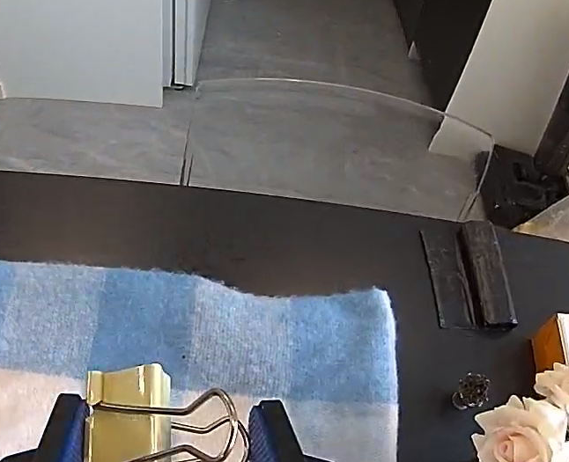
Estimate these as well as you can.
Q1. How much extra depth does the surface at <355, 69> have over the surface at <562, 187>?
A: 0.93 m
B: 1.93 m
C: 0.45 m
A1. C

Q2. How much extra depth does the surface at <325, 33> have over the surface at <104, 67>?
A: 0.30 m
B: 0.63 m
C: 0.14 m
A2. B

Q3. Find the depth of the surface at <140, 121>.
A: 1.79 m
B: 1.27 m
A3. A

Q4. How far away does the surface at <411, 160> sit from the point where this was shot?
A: 3.74 m
B: 1.87 m
A4. B

